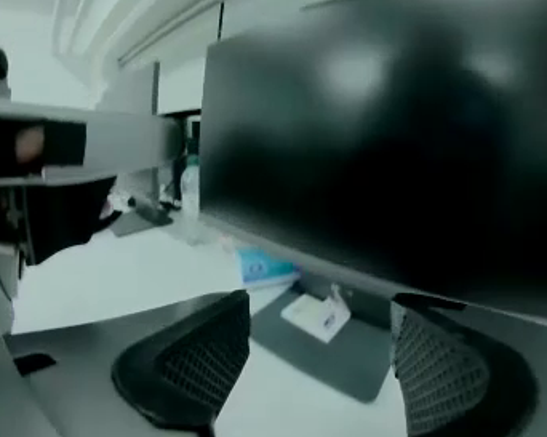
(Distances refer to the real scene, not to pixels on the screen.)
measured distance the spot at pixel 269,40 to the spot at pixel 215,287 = 421 millimetres
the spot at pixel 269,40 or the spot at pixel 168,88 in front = the spot at pixel 269,40
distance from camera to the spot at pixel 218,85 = 355 millimetres
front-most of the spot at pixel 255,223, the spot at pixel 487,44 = the spot at pixel 487,44
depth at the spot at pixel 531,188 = 127 millimetres
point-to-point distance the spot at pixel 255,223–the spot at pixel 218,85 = 227 millimetres
